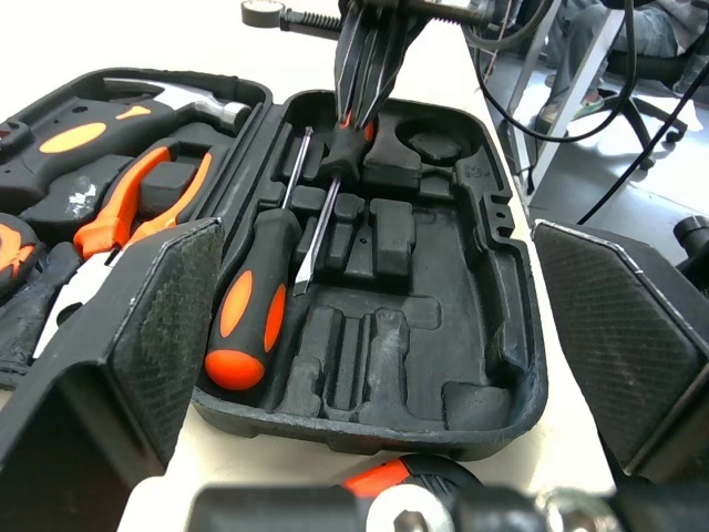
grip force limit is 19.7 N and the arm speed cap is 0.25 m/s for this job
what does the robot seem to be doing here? handling screwdrivers at a toolbox
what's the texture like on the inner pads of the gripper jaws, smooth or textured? textured
Estimate the distance between the camera and the thin screwdriver at x=345, y=139. about 0.257 m
Could you work out the distance between the spot at pixel x=162, y=407 and the thin screwdriver at x=345, y=139? about 0.215 m
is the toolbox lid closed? no, the toolbox is lying open.
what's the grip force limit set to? 19.7 N
